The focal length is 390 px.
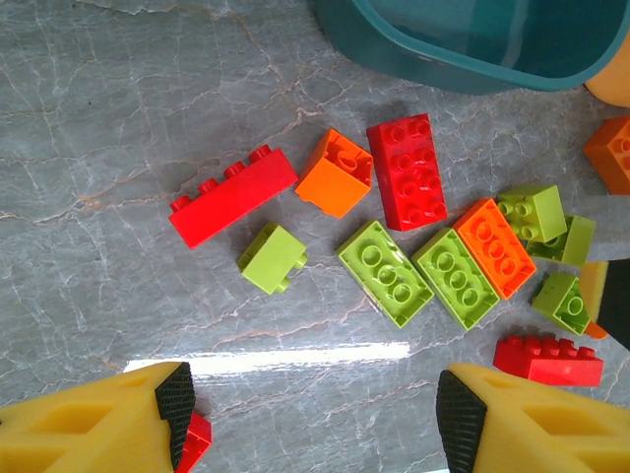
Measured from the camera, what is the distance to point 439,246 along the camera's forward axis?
247mm

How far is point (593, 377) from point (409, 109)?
22.1cm

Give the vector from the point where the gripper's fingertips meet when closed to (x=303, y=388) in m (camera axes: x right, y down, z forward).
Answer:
(-0.005, 0.060, 0.149)

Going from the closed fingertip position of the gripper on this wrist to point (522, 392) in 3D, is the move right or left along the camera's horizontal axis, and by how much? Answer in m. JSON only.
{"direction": "right", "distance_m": 0.039}

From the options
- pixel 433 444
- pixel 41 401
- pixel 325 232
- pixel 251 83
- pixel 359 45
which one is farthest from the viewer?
pixel 433 444

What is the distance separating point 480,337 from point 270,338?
0.151m

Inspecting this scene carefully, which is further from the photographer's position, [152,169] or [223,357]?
[223,357]

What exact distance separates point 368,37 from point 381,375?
201 millimetres

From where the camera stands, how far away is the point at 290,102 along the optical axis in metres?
0.221

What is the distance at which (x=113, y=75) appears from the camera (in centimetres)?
19.6

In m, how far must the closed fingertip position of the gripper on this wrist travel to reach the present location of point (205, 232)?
0.112

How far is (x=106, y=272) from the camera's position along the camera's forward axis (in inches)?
8.08

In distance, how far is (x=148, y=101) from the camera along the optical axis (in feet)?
0.660

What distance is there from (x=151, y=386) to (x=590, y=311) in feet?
0.765

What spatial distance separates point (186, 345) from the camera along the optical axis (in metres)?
0.221

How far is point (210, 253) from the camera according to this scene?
0.218 m

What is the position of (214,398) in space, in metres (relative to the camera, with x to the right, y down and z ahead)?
(-0.057, 0.095, 0.228)

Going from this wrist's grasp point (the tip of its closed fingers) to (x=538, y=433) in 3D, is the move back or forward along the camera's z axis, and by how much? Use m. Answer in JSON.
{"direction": "back", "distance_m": 0.034}

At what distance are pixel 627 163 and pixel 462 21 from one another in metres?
0.152

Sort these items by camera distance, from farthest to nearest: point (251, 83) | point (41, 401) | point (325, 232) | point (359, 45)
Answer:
point (325, 232), point (251, 83), point (359, 45), point (41, 401)

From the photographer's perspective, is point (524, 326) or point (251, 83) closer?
point (251, 83)

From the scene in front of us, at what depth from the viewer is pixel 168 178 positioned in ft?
0.683

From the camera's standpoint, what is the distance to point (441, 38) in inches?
9.34

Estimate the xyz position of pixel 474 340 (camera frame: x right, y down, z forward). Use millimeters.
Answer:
(117, 73, 273)

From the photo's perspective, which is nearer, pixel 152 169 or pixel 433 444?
pixel 152 169

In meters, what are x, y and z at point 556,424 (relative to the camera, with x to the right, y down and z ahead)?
(0.044, 0.034, 0.069)
